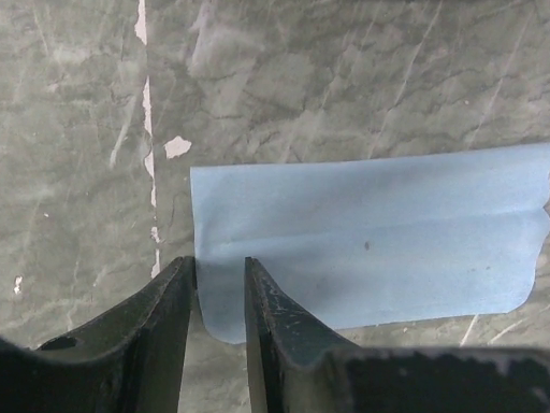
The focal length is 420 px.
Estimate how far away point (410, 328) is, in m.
0.172
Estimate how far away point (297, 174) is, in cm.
14.9
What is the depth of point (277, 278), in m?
0.159
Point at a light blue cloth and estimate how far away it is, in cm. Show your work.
Pixel: (372, 242)
Endpoints: (196, 256), (547, 232)
Span in the image = sqrt((547 - 196)^2 + (256 - 232)^2) = 352 px
Actual span ≈ 14.0 cm
Distance = focal length * actual span / span in the image = 420 * 14.0 / 352 = 16.7 cm
